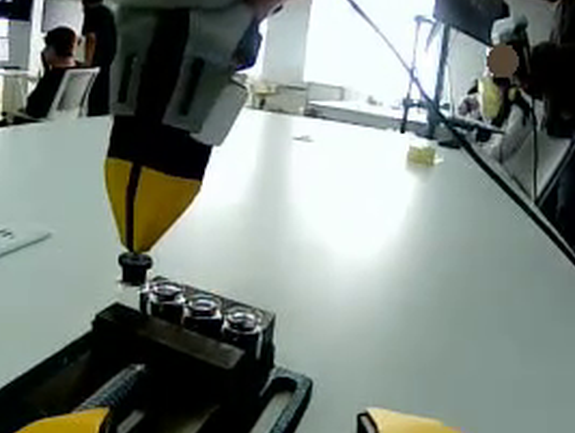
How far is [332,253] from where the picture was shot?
47.2 centimetres

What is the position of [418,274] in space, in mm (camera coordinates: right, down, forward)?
(134, 59, 445)

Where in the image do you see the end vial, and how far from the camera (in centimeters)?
(166, 302), 22.9 centimeters

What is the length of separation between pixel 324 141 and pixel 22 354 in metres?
1.09

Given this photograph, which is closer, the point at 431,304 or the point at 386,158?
the point at 431,304

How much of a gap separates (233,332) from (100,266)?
0.21m

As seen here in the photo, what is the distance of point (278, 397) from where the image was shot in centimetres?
24.0

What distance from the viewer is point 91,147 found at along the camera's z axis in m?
0.84

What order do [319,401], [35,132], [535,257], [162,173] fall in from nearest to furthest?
[162,173] → [319,401] → [535,257] → [35,132]

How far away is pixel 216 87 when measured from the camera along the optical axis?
0.20 m

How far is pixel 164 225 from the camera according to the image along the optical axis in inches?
8.61

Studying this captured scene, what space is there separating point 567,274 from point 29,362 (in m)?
0.56

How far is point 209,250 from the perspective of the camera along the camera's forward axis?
0.44m

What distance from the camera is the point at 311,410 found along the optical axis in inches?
9.44

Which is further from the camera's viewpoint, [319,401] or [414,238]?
[414,238]

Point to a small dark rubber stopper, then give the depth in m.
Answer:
[136,263], 0.229 m

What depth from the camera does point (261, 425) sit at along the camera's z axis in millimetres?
217

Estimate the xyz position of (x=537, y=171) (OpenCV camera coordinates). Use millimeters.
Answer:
(610, -106, 980)

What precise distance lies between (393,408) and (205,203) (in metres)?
0.40
